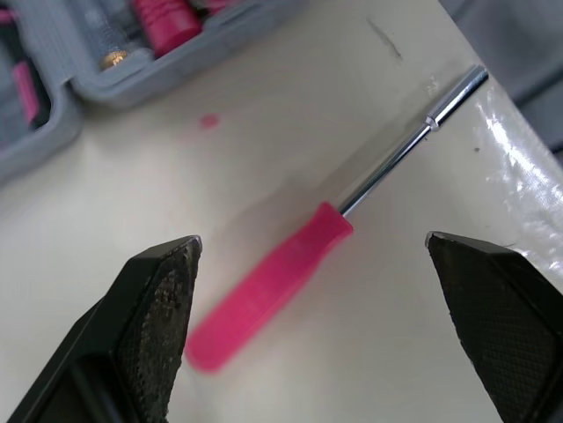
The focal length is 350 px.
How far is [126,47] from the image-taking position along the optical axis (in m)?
0.137

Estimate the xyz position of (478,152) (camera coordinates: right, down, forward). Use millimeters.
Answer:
(79, -24, 140)

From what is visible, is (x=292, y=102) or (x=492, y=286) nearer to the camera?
(x=492, y=286)

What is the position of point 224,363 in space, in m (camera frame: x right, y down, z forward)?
(-0.023, 0.060, 0.135)

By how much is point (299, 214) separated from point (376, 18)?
90mm

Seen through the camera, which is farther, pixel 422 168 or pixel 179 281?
pixel 422 168

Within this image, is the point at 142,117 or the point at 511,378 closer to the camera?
the point at 511,378

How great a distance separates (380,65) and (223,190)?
0.279 feet

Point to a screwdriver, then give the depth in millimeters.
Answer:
(290,269), 137 millimeters

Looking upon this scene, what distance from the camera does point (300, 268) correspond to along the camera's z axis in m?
0.137

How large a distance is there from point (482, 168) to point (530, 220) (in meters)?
0.028

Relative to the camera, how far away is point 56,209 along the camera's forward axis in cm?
14.7

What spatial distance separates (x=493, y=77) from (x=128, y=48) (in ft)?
0.503

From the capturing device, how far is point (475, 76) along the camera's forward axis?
145 mm

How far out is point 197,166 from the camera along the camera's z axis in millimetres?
145

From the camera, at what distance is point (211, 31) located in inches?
5.47

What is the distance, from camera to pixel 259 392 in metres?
0.133

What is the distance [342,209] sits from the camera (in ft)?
0.465
